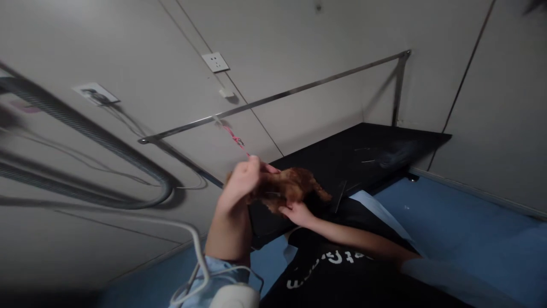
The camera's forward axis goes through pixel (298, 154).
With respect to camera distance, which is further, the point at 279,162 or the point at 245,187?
the point at 279,162

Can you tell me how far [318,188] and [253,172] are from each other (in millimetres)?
478

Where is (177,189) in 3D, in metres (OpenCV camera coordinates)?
(-0.892, 0.341, 0.995)

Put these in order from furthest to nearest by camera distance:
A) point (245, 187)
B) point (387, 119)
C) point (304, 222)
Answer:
point (387, 119), point (304, 222), point (245, 187)

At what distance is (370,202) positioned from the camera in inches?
23.37

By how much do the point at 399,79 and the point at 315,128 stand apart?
642 millimetres

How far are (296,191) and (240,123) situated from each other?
74.6cm

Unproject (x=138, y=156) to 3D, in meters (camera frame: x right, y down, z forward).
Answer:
(-1.020, 0.011, 0.862)

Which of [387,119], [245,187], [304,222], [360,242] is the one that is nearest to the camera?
[245,187]

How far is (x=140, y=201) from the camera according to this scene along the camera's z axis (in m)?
0.890

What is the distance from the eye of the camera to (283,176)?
1.558ft

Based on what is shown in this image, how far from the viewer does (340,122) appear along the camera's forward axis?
1.229 m

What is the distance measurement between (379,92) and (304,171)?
0.977m

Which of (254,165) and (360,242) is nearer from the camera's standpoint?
(254,165)

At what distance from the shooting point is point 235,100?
77.7cm

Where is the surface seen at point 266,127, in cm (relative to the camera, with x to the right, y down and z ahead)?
(-23.3, -26.5, 96.8)

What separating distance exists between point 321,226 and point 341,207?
0.268m

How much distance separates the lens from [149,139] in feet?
1.648

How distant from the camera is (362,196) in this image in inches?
24.44

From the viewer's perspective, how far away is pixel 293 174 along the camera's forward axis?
1.741ft

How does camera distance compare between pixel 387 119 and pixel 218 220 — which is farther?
pixel 387 119

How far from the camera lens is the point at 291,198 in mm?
365

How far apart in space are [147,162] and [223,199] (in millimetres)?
1041
